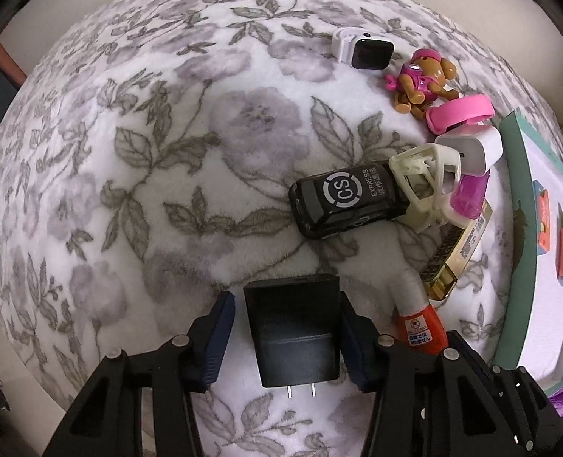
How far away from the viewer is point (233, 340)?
115mm

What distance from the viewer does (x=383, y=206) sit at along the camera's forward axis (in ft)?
0.349

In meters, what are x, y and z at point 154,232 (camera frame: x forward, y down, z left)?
(0.125, 0.002, 0.076)

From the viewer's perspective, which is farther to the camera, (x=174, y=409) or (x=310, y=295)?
(x=310, y=295)

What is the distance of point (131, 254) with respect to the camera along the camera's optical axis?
12.2cm

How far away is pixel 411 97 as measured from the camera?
0.124m

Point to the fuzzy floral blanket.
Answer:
[137,174]

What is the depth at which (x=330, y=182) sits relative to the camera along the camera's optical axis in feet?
0.339

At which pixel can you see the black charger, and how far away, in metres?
(294, 329), 0.091 metres

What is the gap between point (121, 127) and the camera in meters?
0.139

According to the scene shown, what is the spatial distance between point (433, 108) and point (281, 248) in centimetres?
14.3

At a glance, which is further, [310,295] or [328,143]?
[328,143]

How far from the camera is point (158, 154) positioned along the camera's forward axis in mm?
134

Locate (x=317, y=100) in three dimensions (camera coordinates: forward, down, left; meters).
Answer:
(0.141, -0.088, -0.024)

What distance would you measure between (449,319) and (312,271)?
10.2cm

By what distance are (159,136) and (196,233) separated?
0.078 m

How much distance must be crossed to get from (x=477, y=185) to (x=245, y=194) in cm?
14.6

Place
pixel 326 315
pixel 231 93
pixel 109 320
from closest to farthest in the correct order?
pixel 326 315 < pixel 109 320 < pixel 231 93

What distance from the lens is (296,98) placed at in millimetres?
142
